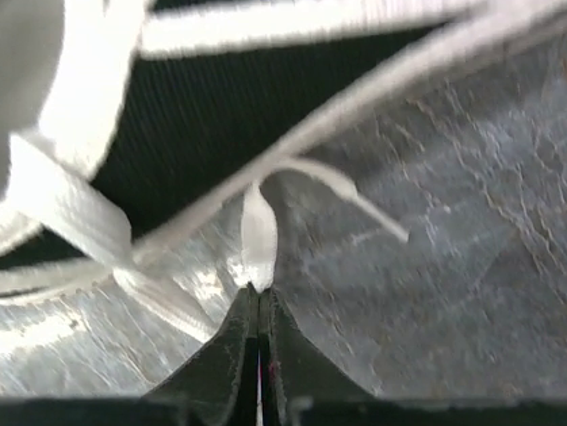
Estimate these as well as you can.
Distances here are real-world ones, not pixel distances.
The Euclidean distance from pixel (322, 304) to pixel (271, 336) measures two inches.
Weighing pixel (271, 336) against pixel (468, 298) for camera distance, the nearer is pixel (271, 336).
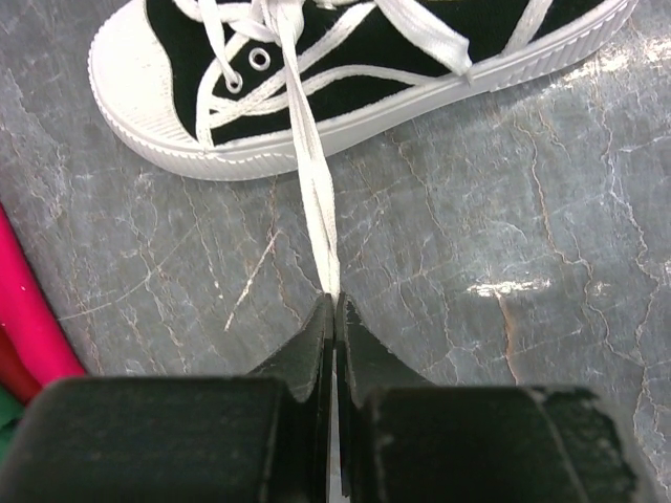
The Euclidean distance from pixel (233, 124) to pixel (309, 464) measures six inches.
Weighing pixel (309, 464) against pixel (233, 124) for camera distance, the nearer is pixel (309, 464).
